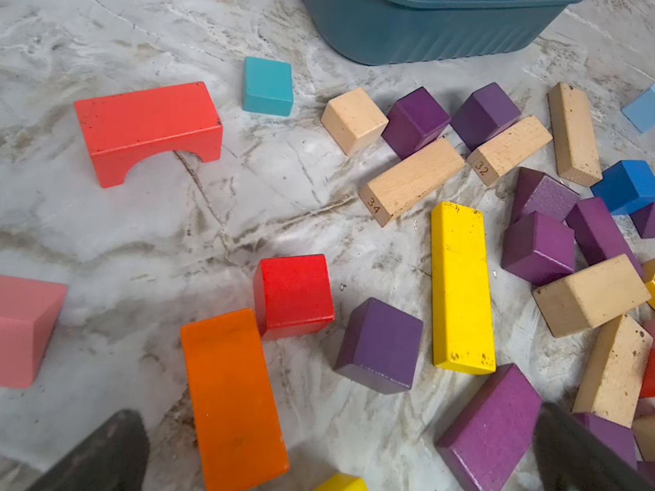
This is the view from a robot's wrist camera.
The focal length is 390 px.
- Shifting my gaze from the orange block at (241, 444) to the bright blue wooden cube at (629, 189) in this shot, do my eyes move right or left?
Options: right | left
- right
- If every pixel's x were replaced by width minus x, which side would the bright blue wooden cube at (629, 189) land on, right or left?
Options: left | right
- left
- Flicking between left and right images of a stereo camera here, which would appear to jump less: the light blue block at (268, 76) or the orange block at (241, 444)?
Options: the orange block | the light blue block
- the light blue block
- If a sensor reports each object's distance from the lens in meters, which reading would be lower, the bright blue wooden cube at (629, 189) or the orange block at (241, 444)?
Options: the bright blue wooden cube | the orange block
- the orange block
